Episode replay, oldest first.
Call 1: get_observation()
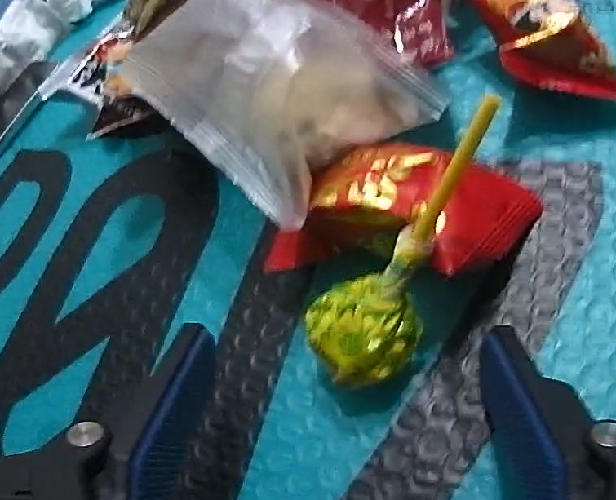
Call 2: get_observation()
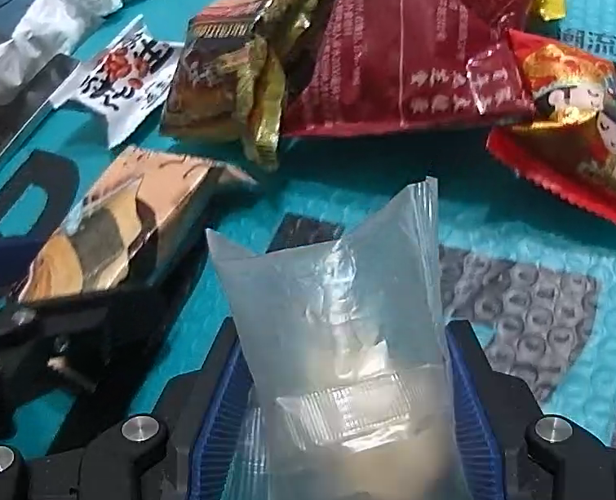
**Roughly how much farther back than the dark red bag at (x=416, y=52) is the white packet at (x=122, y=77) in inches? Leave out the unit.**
3.7

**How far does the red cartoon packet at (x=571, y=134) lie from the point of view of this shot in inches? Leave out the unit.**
4.9

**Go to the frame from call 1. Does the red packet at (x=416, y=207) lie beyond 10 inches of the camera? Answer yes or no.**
no

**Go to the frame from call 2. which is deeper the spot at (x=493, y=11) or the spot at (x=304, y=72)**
spot at (x=304, y=72)

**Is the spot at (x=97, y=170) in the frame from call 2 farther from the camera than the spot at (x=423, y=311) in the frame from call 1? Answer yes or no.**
yes

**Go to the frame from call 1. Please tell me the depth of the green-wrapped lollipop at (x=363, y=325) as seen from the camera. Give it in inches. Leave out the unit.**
4.5

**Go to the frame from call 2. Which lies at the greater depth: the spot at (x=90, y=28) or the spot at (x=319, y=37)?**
spot at (x=90, y=28)

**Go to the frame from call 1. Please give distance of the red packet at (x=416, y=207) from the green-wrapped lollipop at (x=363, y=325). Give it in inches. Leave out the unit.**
1.2

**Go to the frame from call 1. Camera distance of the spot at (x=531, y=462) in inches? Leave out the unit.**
3.1

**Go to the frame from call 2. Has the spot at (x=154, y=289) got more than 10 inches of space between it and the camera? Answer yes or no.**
no

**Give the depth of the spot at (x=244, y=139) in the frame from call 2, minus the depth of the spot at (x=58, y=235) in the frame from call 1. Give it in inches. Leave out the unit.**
-1.4

